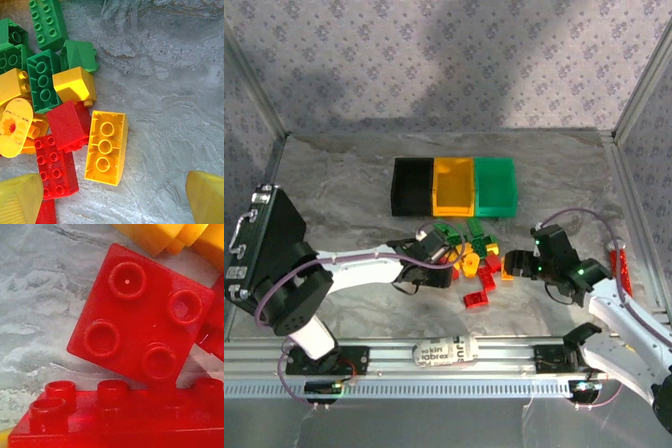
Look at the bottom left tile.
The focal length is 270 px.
How far do the fingertips need to slide left or right to match up with the long red lego at (x=135, y=444) (mm)? Just the number. Use signs: + is right.
-4

